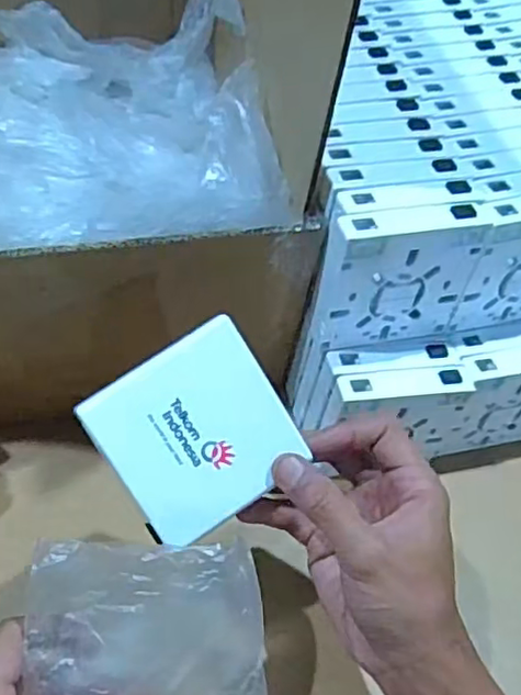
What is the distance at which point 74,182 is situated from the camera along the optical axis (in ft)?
1.47

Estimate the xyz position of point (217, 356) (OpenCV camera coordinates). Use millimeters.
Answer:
(-21, 5, 334)

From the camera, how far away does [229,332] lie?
1.110 feet

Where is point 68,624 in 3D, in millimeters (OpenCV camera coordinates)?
(-90, 129, 304)

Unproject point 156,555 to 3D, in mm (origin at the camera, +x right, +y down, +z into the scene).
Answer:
(-47, 93, 297)

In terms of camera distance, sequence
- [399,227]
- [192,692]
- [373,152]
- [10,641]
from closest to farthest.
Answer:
[10,641]
[192,692]
[399,227]
[373,152]

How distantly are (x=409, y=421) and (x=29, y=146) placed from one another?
311 mm

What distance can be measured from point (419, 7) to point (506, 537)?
0.40 metres

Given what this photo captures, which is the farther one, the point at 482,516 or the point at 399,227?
the point at 482,516

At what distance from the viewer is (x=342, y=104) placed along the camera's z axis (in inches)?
18.20

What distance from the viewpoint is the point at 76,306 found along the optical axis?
0.41m

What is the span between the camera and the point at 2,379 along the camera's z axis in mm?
432

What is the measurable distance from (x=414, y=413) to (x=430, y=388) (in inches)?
0.79

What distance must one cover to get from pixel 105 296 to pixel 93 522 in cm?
14.7

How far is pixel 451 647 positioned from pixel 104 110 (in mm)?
467

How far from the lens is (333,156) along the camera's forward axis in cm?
42.9

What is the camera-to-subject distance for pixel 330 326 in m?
0.43

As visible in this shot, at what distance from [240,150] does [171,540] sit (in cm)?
24.0

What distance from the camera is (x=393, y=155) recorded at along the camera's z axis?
1.425ft

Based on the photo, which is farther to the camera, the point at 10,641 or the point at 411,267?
the point at 411,267

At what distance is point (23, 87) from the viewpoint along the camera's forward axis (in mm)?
523

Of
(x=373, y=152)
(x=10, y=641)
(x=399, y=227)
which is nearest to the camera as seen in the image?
(x=10, y=641)
